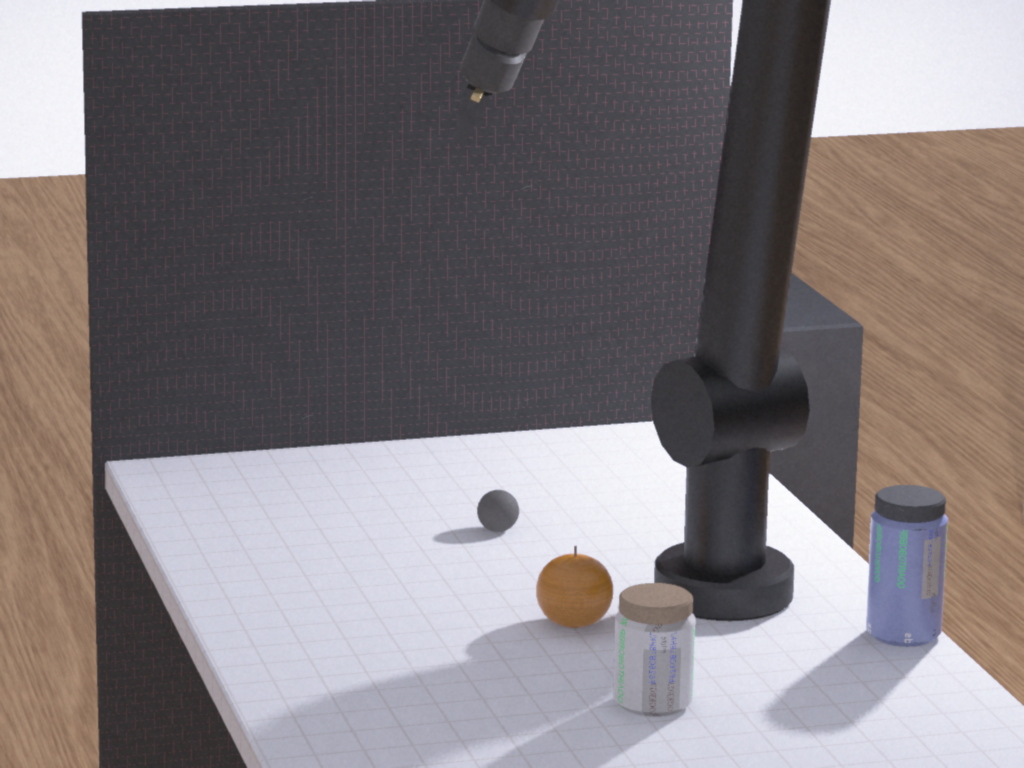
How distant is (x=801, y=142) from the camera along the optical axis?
2.832 m

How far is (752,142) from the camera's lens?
2823 millimetres

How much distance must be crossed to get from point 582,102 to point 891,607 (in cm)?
72.4

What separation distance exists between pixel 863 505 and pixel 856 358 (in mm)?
1191

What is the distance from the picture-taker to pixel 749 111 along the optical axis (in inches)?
110.86

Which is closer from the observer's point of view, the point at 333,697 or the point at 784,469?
the point at 333,697

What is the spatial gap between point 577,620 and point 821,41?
538mm

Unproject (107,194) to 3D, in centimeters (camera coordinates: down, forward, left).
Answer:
(-18.3, 327.4, 39.1)

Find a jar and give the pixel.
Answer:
(654, 649)

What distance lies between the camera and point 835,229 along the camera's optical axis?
695.9 centimetres

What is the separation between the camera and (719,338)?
9.521 ft

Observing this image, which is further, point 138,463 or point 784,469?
point 784,469

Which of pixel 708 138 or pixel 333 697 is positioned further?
pixel 708 138

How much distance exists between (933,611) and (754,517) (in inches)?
7.07

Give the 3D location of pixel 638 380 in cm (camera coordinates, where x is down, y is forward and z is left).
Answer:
(-0.4, 348.4, -13.0)

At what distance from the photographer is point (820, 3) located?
2.780 meters

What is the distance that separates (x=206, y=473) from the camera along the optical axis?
3322 millimetres

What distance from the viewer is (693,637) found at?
2.748 metres
